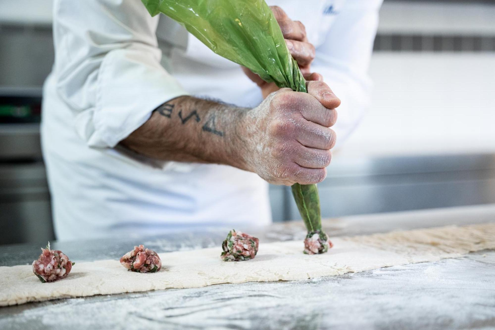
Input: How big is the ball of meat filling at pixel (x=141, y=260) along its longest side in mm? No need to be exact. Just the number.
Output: 42
